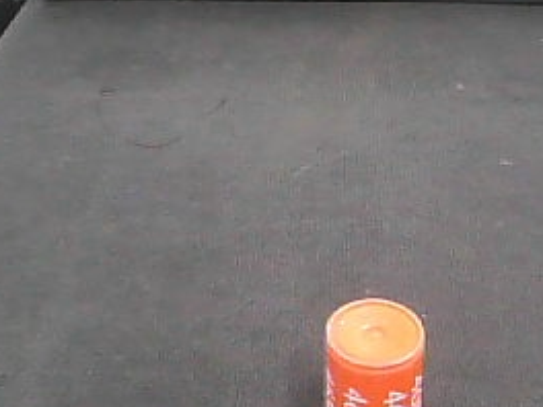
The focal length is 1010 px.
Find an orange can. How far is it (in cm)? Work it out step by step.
Position in the image: (371, 336)
Endpoints: (326, 396), (422, 396)
Apparent size = 422 - 326 = 96 px
Real size ~ 4.4 cm
Depth = focal length * real size / apparent size = 1010 * 4.4 / 96 = 46.3 cm
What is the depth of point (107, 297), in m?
0.598
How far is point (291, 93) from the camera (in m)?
0.819
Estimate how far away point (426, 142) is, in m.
0.753
